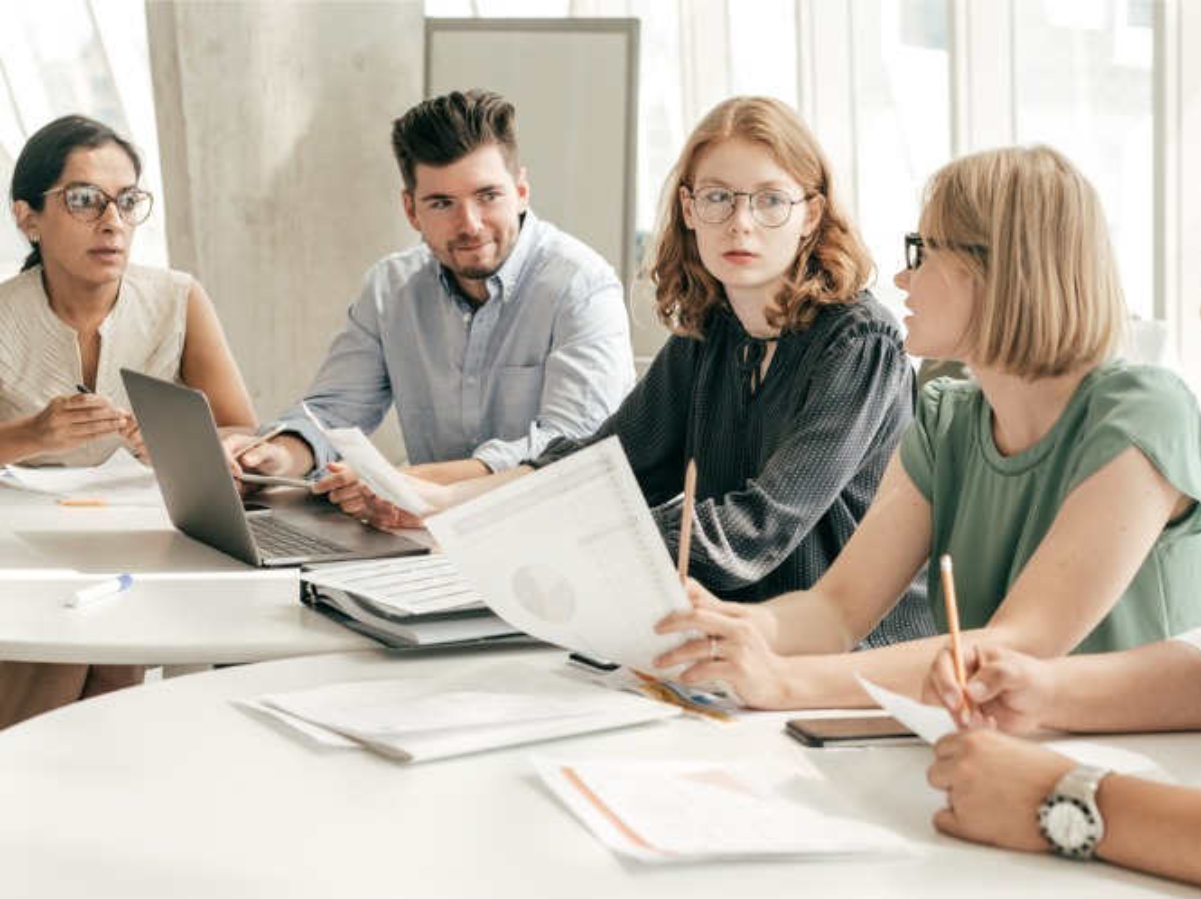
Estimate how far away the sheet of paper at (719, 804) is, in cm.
141.8
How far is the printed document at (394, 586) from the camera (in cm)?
217.6
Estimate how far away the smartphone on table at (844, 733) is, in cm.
167.1
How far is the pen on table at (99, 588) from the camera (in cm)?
222.8
